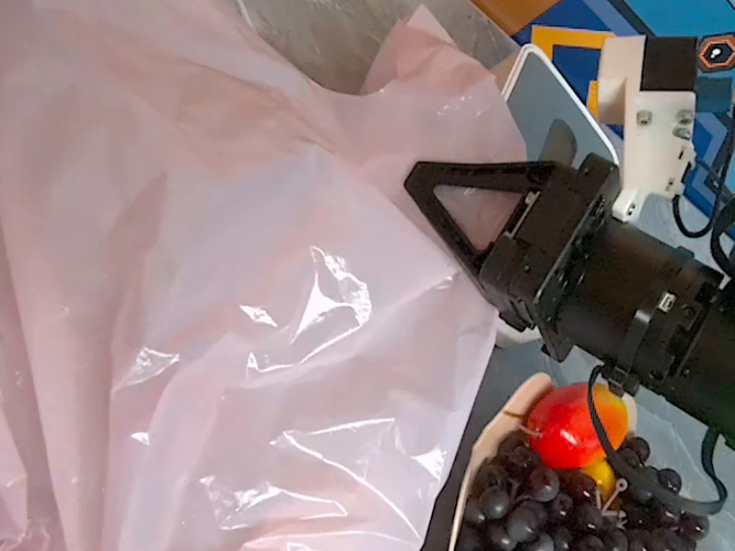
Can you tell how far the spot at column 529, row 84 is from the camera? approx. 52.8 cm
I need the actual distance from the spot at column 529, row 84 to the spot at column 553, row 494, not the on-screen one. approx. 27.1 cm
What's the depth to the spot at column 439, row 10? approx. 58.0 cm
nearer the camera? the spot at column 553, row 494 or the spot at column 722, row 375 the spot at column 722, row 375
